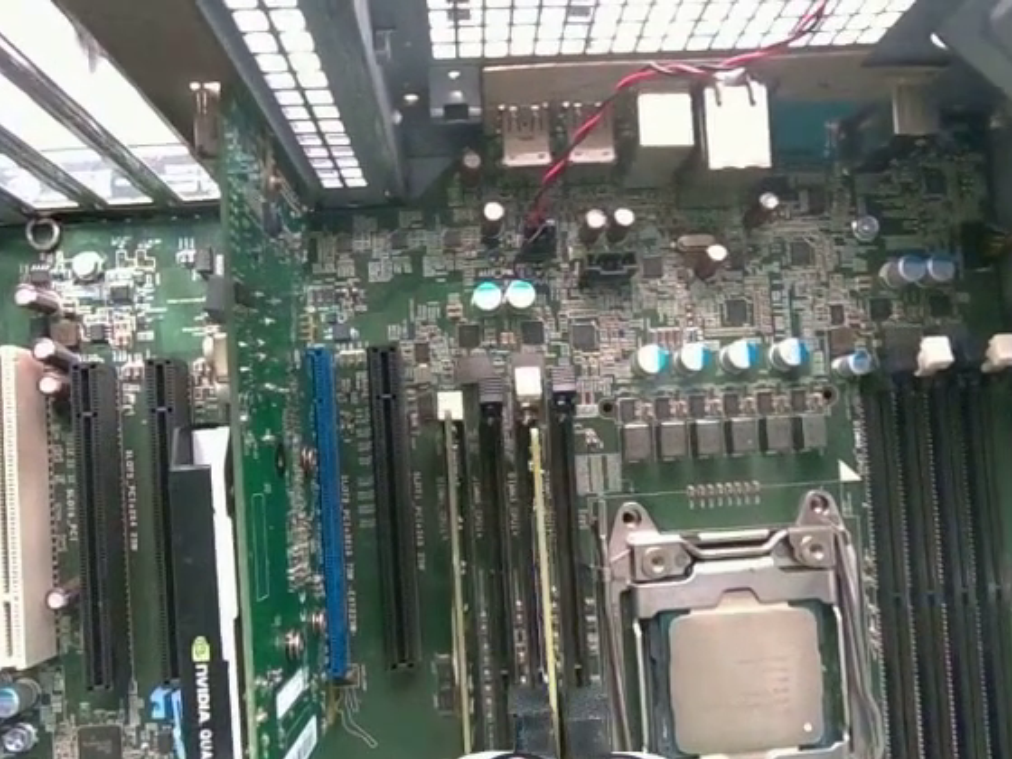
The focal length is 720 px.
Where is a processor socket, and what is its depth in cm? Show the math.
Pixel: (747, 678)
Opposite edges: (607, 661), (867, 646)
Size in pixels = √((867 − 607)² + (661 − 646)²) = 260 px
Actual size ≈ 7.5 cm
Distance = focal length × actual size ÷ size in pixels = 720 × 7.5 ÷ 260 = 20.8 cm
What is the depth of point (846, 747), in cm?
20.2
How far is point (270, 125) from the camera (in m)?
0.16
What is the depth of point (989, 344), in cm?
20.0
